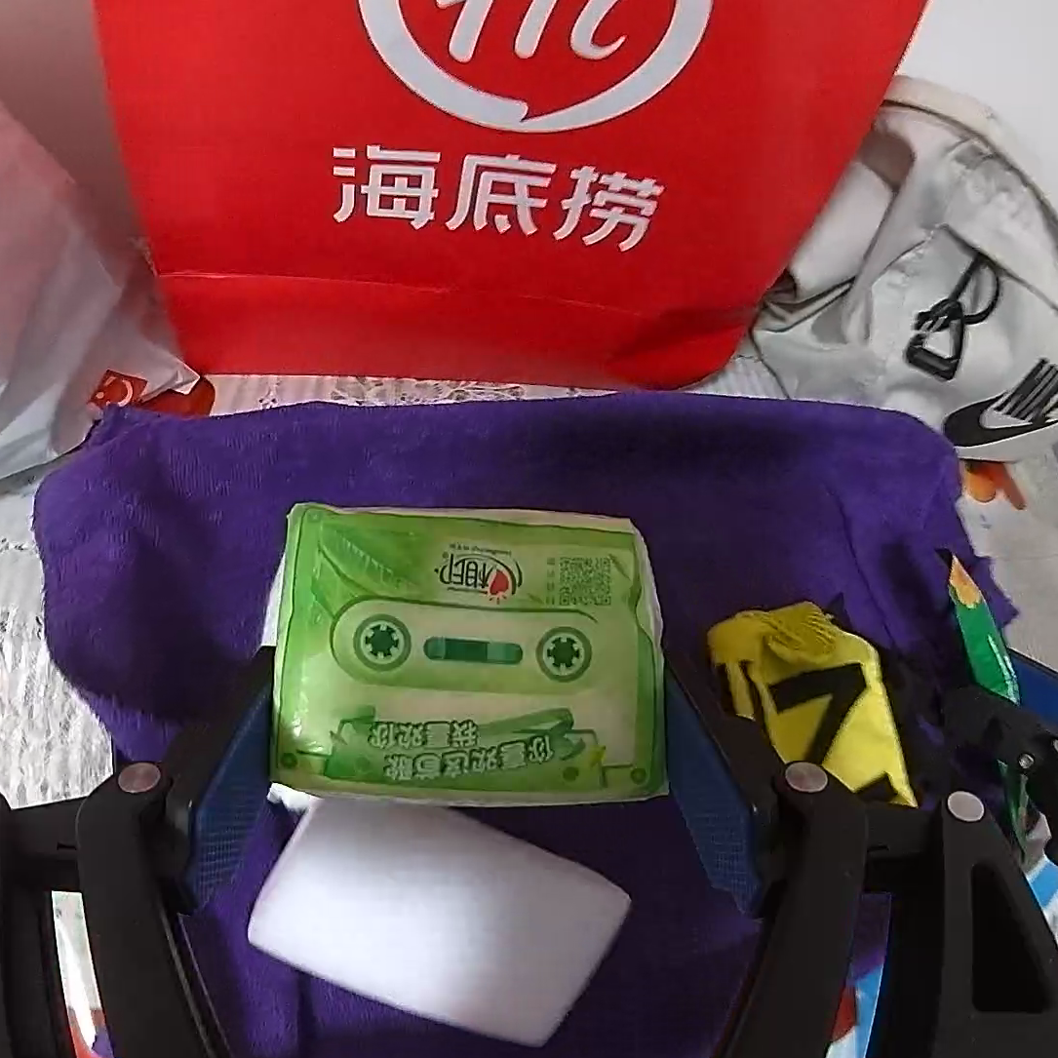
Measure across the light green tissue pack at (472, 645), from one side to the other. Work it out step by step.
Actual size ≈ 5.2 cm
Edges: (467, 804), (477, 511)
Size in pixels = √((477 − 467)² + (804 − 511)²) = 293 px
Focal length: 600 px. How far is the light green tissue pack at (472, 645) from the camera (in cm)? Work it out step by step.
Depth = focal length × actual size / size in pixels = 600 × 5.2 / 293 = 10.6 cm
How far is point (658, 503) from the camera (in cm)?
21.8
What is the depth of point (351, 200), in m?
0.157
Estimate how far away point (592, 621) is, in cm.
10.5
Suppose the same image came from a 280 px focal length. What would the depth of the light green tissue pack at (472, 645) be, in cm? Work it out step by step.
Depth = focal length × actual size / size in pixels = 280 × 5.2 / 293 = 5.0 cm
